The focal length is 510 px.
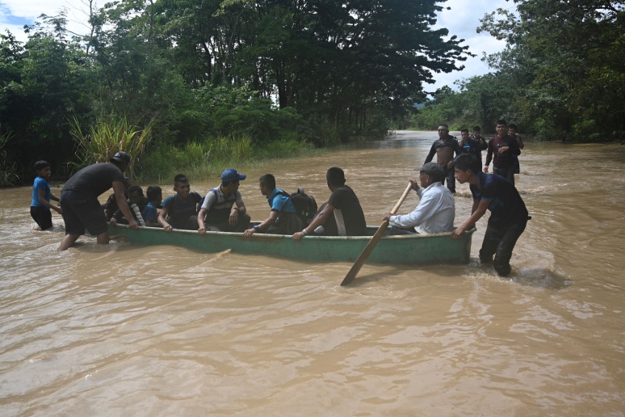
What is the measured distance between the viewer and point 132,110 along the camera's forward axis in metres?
13.9

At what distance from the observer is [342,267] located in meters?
5.50

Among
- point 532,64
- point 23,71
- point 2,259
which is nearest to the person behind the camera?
point 2,259

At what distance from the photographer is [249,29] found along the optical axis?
2463 cm

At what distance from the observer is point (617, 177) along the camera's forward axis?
43.8ft

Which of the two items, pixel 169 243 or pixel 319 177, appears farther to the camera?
pixel 319 177

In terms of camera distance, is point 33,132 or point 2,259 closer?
point 2,259

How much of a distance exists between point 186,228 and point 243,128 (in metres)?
13.5

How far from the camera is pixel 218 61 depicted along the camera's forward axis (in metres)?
27.1

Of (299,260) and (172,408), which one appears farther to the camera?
(299,260)

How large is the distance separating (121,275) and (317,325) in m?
2.60

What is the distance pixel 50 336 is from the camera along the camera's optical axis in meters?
3.95

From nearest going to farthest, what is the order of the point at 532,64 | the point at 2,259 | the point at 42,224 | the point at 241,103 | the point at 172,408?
the point at 172,408 → the point at 2,259 → the point at 42,224 → the point at 241,103 → the point at 532,64

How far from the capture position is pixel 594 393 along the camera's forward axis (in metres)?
2.99

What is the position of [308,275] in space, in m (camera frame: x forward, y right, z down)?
(5.34, -0.04, 0.71)

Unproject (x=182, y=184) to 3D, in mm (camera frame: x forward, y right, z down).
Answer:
(6642, -1699, -312)

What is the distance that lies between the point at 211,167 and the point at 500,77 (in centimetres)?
3454

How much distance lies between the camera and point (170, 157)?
14552mm

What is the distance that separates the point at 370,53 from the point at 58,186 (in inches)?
833

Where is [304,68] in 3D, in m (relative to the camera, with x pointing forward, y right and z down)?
(27.30, -0.46, -7.52)

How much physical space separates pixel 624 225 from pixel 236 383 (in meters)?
6.86

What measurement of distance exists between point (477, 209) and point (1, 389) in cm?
414

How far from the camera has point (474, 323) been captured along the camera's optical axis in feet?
13.2
